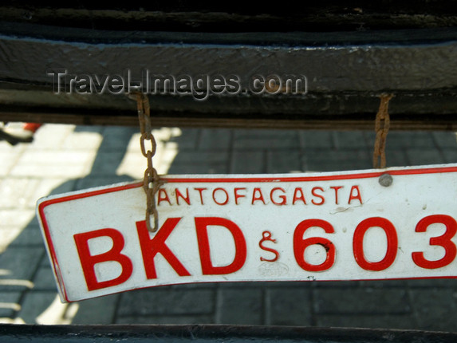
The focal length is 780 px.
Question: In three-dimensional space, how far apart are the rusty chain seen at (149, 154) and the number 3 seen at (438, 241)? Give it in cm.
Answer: The distance is about 24.7 cm.

